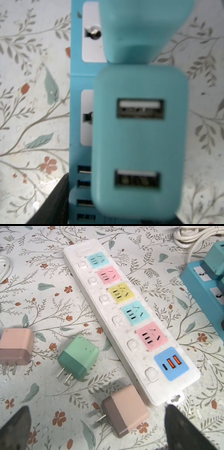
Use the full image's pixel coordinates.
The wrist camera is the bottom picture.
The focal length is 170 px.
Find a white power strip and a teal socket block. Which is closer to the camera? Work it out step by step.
White power strip: at (132, 329), depth ≈ 24.8 cm
Teal socket block: at (202, 290), depth ≈ 29.1 cm
Depths: 24.8 < 29.1
Closer: white power strip
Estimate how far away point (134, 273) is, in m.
0.347
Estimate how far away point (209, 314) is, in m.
0.289
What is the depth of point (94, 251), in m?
0.333
